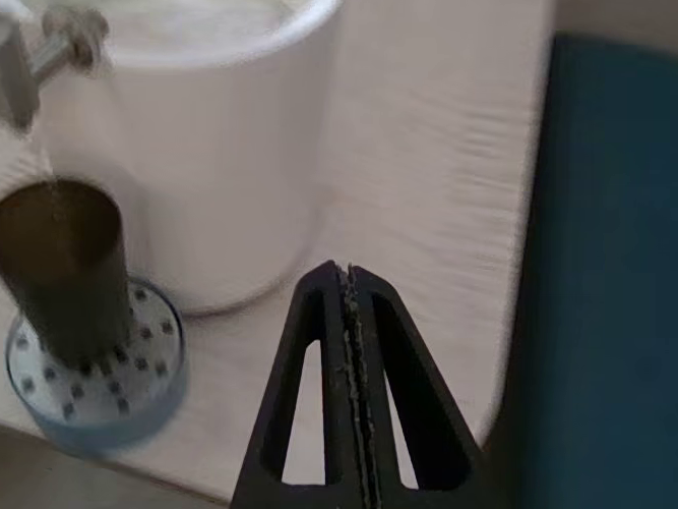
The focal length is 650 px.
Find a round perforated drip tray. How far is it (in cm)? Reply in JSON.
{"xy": [101, 403], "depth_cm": 42.4}
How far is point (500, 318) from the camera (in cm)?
53.0
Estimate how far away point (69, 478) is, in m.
1.186
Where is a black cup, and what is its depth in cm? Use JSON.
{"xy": [51, 228], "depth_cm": 38.3}
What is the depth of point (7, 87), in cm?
30.3
